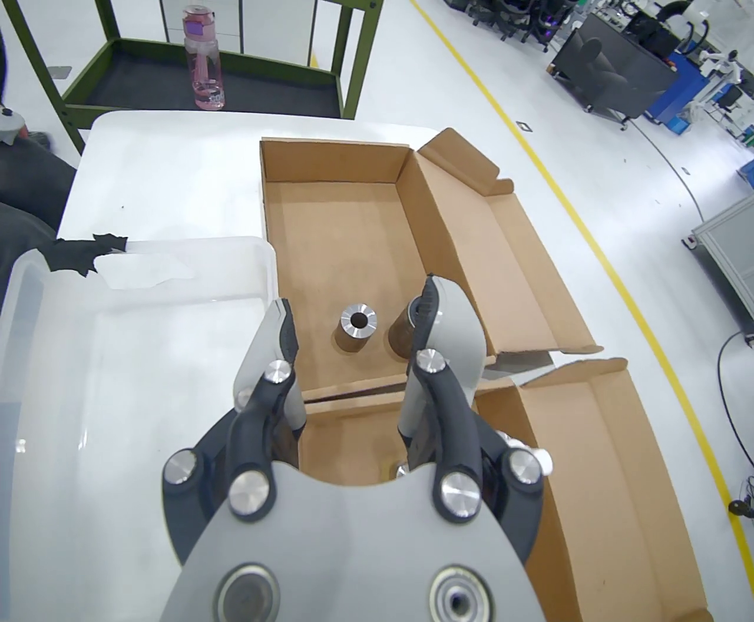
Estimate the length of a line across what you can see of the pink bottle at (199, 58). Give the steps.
True span: about 7.8 cm
Edge pixels: (186, 60), (219, 56)
Span in the image = sqrt((219 - 186)^2 + (60 - 56)^2) = 33 px
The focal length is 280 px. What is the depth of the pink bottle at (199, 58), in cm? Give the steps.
Distance = focal length * true span / span in the image = 280 * 7.8 / 33 = 66.2 cm
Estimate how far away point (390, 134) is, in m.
0.52
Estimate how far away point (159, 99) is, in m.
0.69
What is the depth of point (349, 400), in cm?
23.8
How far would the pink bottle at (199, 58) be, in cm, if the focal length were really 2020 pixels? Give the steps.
Distance = focal length * true span / span in the image = 2020 * 7.8 / 33 = 477.5 cm
